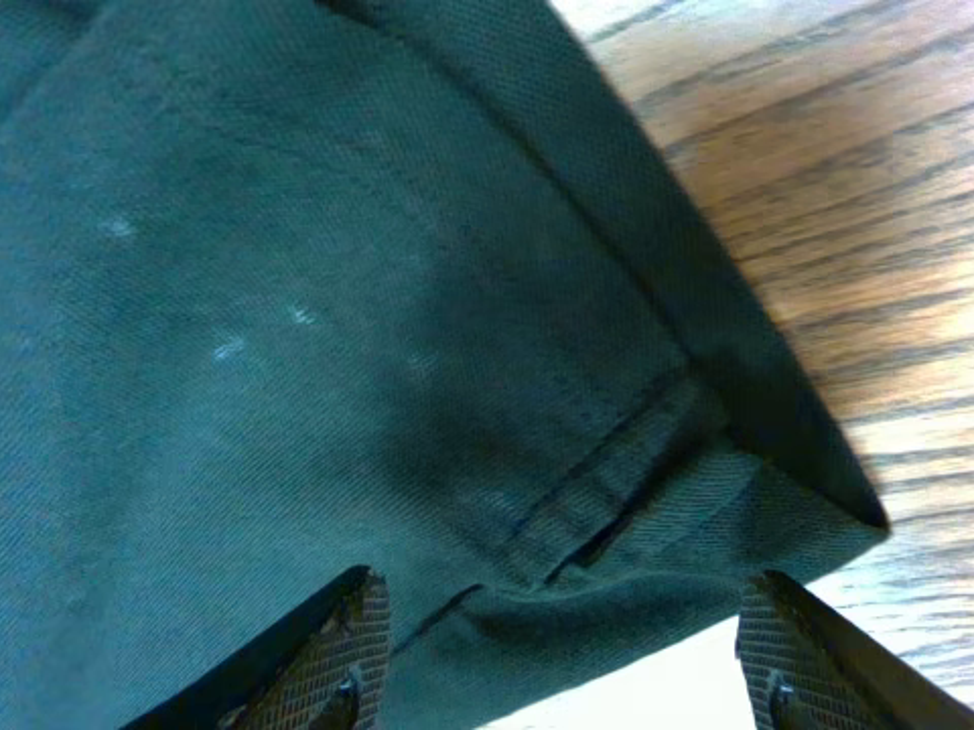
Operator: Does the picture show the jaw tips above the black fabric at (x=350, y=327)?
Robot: no
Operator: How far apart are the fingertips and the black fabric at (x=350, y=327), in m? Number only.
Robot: 0.056
